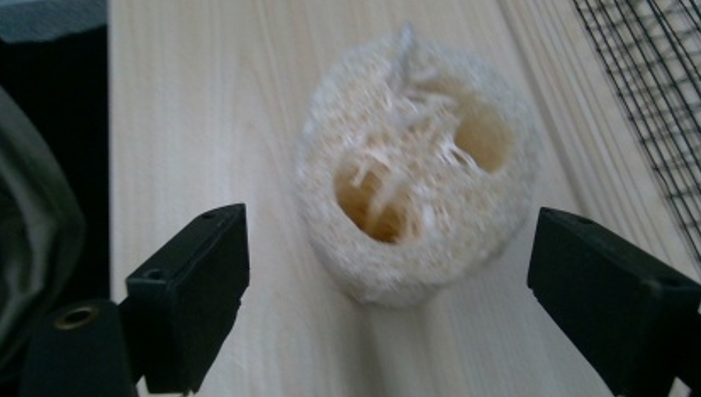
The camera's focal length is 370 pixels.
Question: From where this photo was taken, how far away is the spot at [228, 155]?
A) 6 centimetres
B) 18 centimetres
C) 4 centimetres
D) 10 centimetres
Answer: B

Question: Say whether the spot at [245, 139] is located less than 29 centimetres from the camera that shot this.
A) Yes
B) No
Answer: A

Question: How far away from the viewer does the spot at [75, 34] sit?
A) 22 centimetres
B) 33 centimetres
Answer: B

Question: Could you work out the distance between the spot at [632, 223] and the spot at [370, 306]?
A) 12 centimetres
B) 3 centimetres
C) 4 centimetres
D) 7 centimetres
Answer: A

